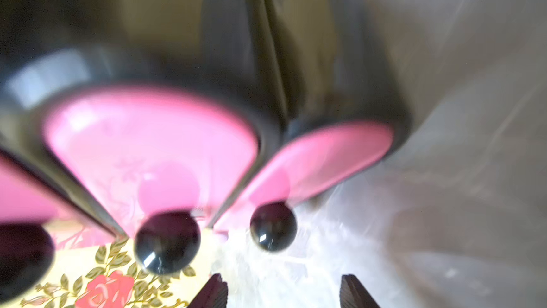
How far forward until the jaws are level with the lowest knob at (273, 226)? About 37 mm.
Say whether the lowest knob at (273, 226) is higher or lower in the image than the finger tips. Higher.
